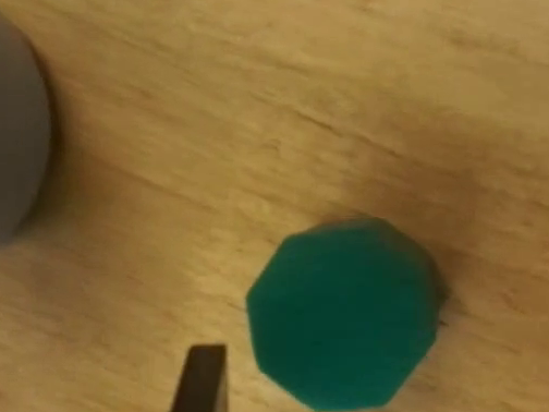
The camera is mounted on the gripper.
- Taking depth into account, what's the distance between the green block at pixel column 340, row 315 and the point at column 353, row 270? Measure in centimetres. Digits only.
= 0.9
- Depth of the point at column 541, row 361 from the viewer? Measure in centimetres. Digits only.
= 18.9
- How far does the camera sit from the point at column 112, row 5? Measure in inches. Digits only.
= 8.2
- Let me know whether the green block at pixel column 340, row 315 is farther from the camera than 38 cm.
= no
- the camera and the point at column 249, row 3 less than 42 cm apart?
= yes
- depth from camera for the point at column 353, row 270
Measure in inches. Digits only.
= 6.1
